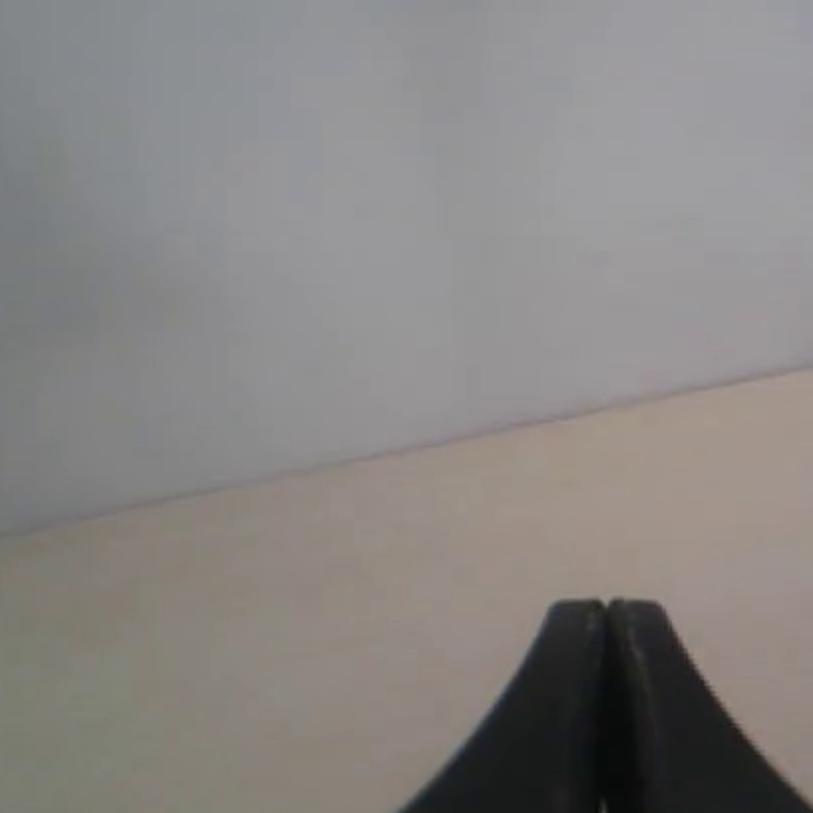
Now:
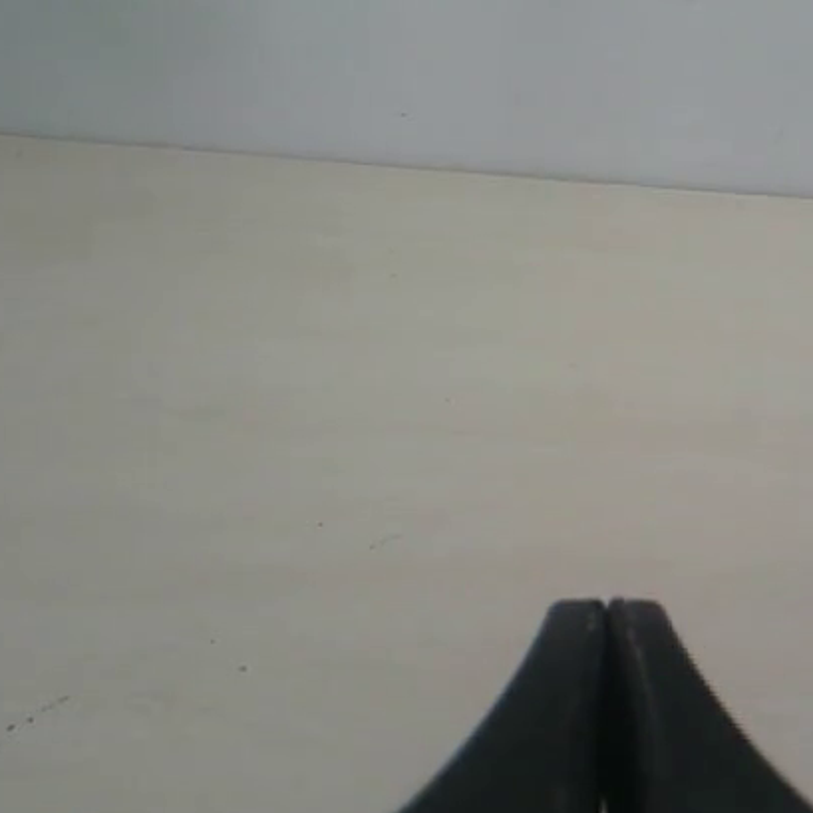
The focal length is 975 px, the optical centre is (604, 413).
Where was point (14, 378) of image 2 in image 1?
[108, 762]
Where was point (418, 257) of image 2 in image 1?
[424, 538]
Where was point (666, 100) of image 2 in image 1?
[604, 334]
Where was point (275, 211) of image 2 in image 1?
[294, 529]
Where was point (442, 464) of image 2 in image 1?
hidden
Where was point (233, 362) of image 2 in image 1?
[287, 692]
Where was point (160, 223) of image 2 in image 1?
[199, 571]
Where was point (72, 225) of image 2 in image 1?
[126, 596]
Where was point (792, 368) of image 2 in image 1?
[768, 554]
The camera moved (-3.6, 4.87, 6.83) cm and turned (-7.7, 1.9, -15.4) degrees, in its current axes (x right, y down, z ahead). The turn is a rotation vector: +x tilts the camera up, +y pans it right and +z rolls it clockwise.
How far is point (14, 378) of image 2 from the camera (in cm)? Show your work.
Same point in image 1: (108, 762)
Lens distortion: too large to triangulate
Depth ≈ 41.9 cm
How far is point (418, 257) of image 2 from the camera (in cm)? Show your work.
Same point in image 1: (424, 538)
Lens distortion: small
Without the rotation = (424, 538) rotated by (7.7, -1.9, 15.4) degrees = (382, 352)
Shift in y = 352 − 257 = 95 px
Pixels from centre = 352 − 413 = -61 px
Depth = (focal length × move down − pixels from centre × move ahead) / shift = (975 × 4.87 − (-61) × 6.83) / 95 = (4748.25 − (-416.63)) / 95 = 5164.88 / 95 = 54.4 cm
